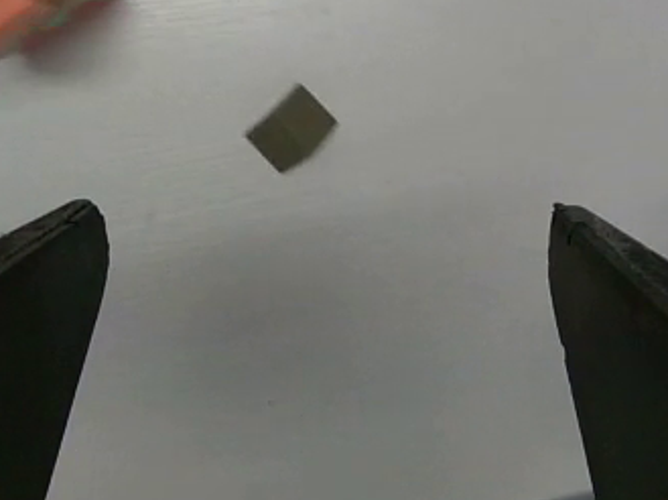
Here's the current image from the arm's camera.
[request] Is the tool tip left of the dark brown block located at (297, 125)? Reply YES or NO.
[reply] NO.
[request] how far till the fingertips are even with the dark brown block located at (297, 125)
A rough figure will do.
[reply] Still 178 millimeters.
